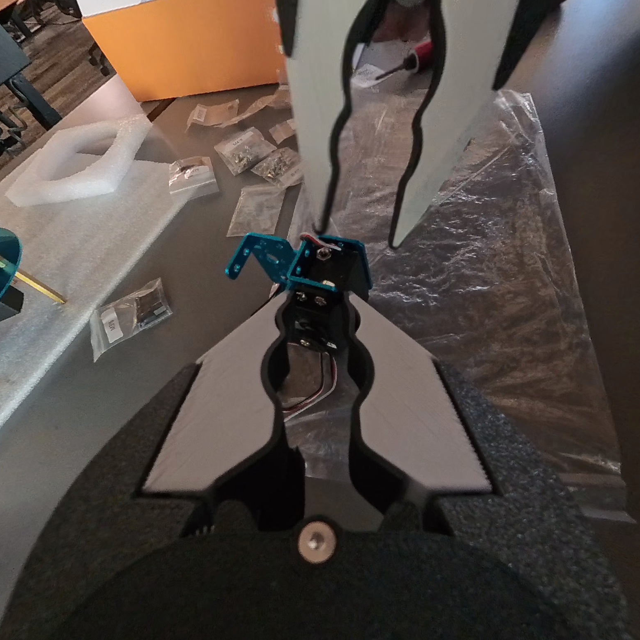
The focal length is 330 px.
which is deeper the grey desk at [633, 145] or the red-handled screwdriver at [410, 62]
(A) the grey desk
(B) the red-handled screwdriver

B

Need to know if the white foam sheet at [75, 249] is further from the camera than the surface at [451, 12].
(A) Yes
(B) No

A

Which one is farther, camera-wise: the surface at [437, 312] or the surface at [236, 196]?
(A) the surface at [236, 196]
(B) the surface at [437, 312]

A

If I drew a straight line from the surface at [483, 243] to the white foam sheet at [75, 249], how long would it be?
(A) 32.6 cm
(B) 11.0 cm
(C) 19.0 cm

A

From where the camera stands, is the surface at [483, 243] or the surface at [171, 297] closer?
(A) the surface at [171, 297]
(B) the surface at [483, 243]

B

